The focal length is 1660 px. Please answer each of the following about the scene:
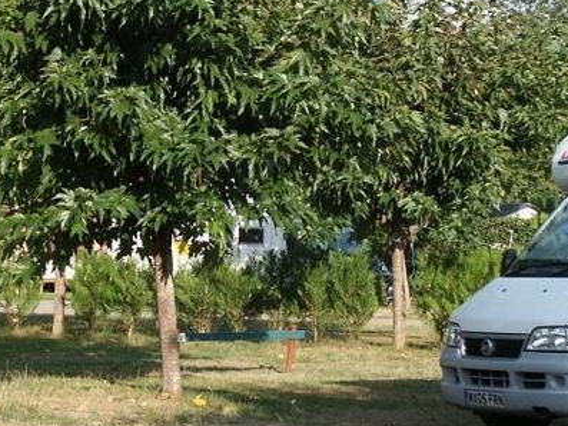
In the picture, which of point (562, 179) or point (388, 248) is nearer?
point (562, 179)

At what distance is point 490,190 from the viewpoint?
24.2 meters

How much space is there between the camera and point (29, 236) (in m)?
15.9

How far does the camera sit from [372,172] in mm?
20454

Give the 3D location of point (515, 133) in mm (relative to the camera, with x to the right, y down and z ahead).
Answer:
(3473, -1188, 25034)

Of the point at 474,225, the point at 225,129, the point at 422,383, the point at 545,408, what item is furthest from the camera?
the point at 474,225

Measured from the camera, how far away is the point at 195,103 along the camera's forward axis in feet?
52.8

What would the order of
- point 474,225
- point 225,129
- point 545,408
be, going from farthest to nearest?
point 474,225, point 225,129, point 545,408

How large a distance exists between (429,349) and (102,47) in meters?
10.6

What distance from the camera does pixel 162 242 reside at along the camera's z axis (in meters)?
17.2

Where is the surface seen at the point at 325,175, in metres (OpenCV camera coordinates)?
(0.43, -0.39, 17.14)

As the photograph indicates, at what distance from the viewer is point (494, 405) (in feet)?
44.7

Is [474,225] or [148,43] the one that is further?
[474,225]

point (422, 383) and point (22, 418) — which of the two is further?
point (422, 383)

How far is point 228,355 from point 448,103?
489cm

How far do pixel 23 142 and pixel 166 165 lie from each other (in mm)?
1394

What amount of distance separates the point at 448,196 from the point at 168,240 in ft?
27.1

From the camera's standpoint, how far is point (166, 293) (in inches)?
688

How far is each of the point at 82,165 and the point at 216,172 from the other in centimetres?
134

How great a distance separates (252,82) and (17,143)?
93.2 inches

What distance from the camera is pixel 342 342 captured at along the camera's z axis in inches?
1055

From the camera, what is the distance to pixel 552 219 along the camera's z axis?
1474 centimetres

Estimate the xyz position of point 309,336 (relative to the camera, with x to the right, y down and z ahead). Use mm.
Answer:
(428, 2059, 27613)
